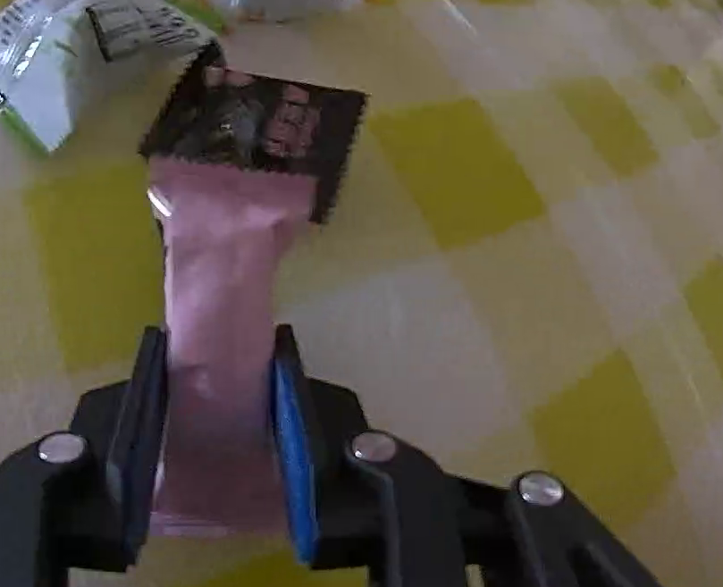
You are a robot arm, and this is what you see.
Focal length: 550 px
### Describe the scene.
A black gripper with two jaws is positioned around a long pink packet with a dark top end. The packet is over a yellow and white checkered cloth. Other wrappers, including a white and green one, are partly visible at the top left.

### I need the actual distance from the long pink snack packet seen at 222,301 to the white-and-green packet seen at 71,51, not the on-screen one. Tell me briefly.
About 9.0 cm.

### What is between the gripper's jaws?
A pink packet

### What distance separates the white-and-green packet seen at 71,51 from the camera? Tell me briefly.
Looks like 13.0 cm.

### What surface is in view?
A yellow and white checkered cloth

